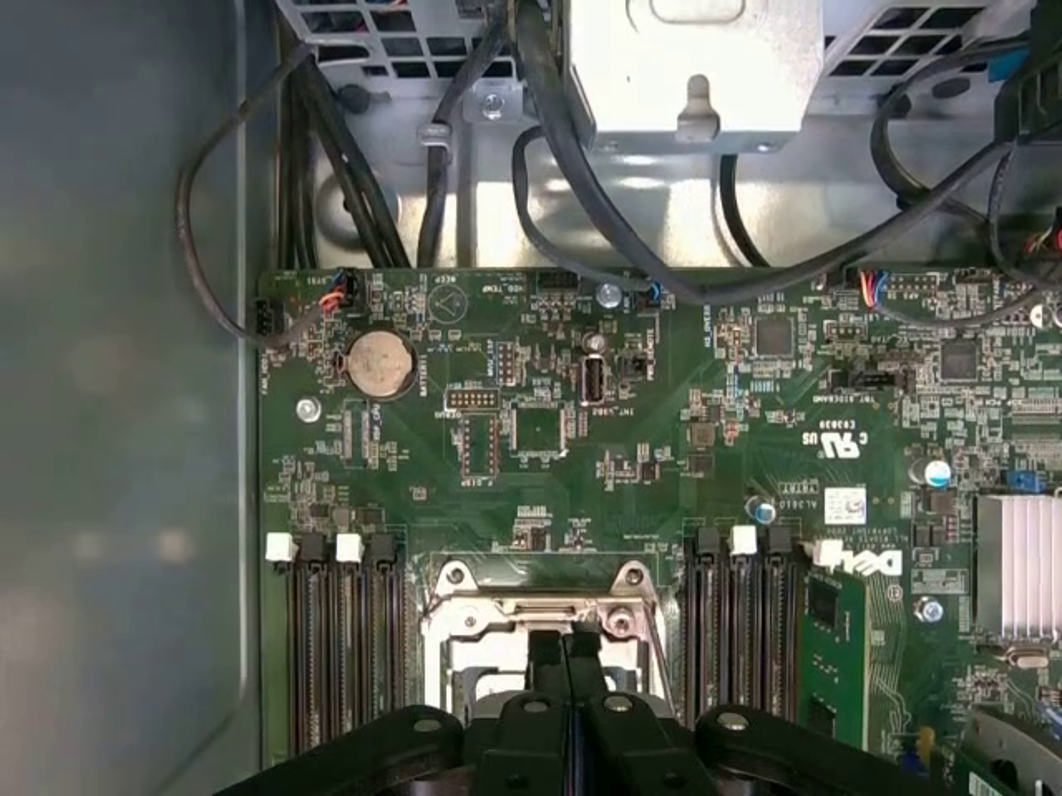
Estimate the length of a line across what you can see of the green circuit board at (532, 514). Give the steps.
True size ≈ 22.5 cm
Edges: (262, 516), (975, 512)
Size in pixels = √((975 - 262)² + (516 - 512)²) = 713 px
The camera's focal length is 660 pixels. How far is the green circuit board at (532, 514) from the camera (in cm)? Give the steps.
Distance = focal length · true size / size in pixels = 660 · 22.5 / 713 = 20.8 cm
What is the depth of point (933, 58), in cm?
19.9
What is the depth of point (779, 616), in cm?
20.3
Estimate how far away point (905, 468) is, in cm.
20.5
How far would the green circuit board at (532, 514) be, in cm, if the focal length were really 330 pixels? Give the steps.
Distance = focal length · true size / size in pixels = 330 · 22.5 / 713 = 10.4 cm
